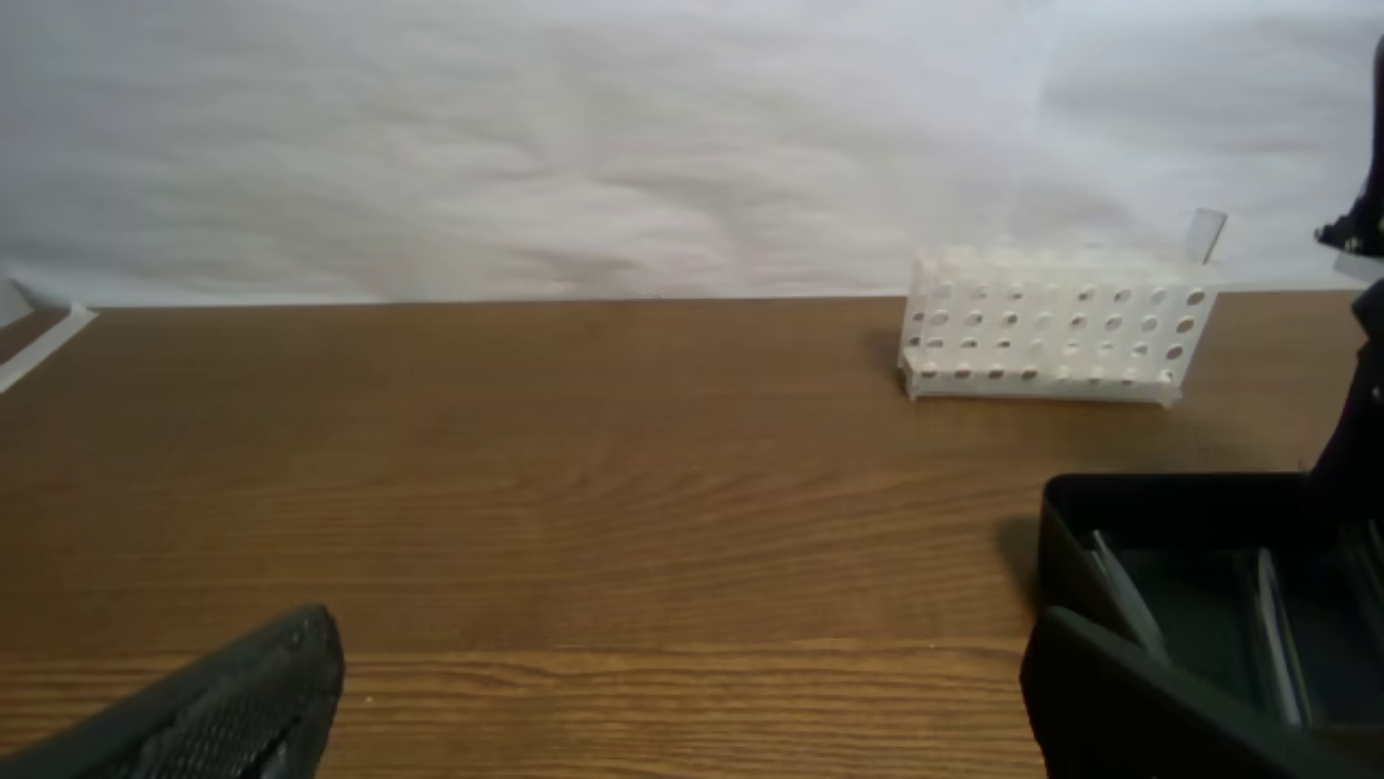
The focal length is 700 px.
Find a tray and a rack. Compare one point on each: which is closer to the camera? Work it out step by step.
Tray: pixel (1125, 520), depth ≈ 34.1 cm
Rack: pixel (1054, 325), depth ≈ 45.1 cm
Comparison: 34.1 < 45.1
Closer to the camera: tray
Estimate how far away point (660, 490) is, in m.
0.40
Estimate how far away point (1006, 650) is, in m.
0.30
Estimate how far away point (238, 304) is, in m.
0.64
